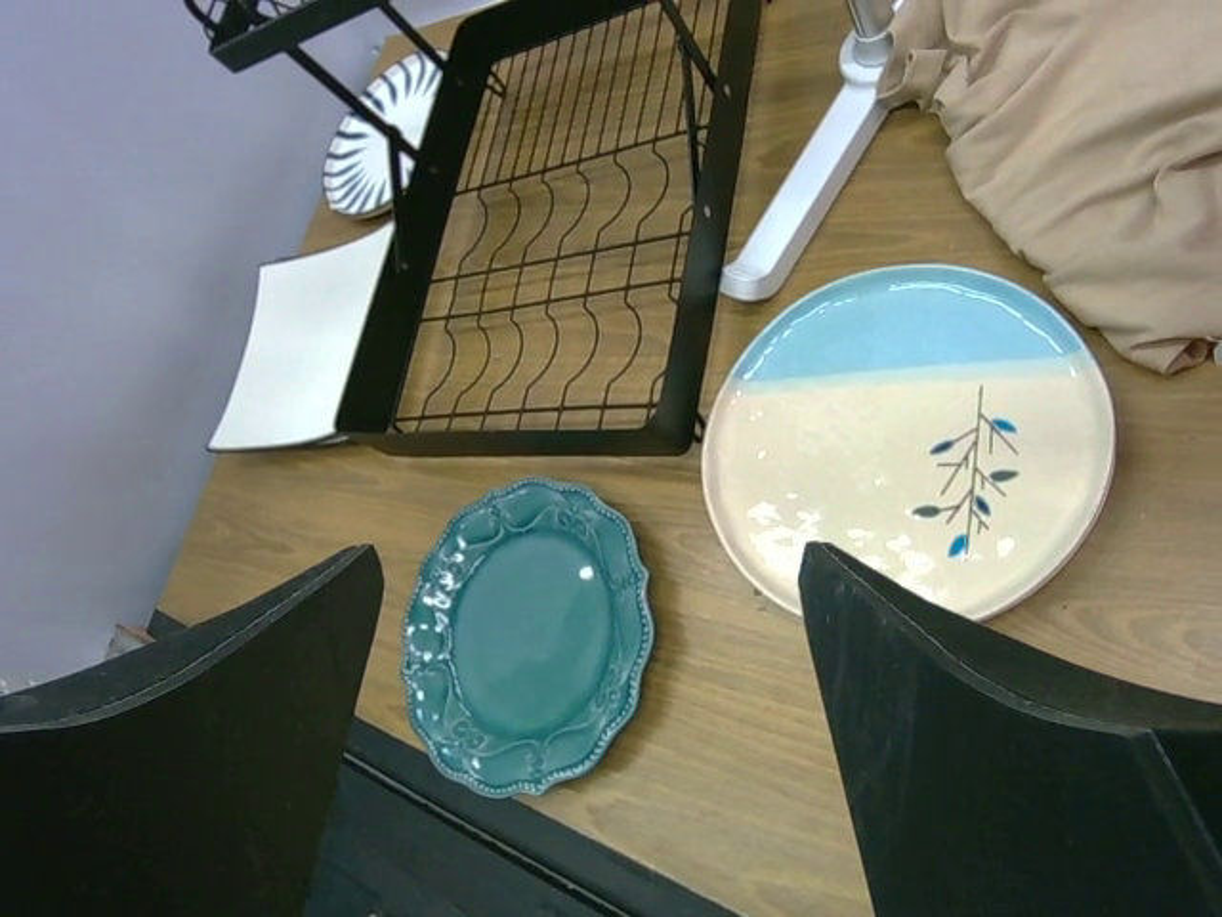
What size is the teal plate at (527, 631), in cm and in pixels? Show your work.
Actual span ≈ 19.8 cm
Opposite edges: (527, 480), (527, 791)
Span in the image = 791 - 480 = 311 px
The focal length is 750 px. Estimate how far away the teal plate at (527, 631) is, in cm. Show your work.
Distance = focal length · actual span / span in the image = 750 · 19.8 / 311 = 47.7 cm
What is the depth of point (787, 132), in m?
0.526
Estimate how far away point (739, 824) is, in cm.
39.9
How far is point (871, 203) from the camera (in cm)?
47.5
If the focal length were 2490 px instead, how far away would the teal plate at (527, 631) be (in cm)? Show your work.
Distance = focal length · actual span / span in the image = 2490 · 19.8 / 311 = 158.5 cm
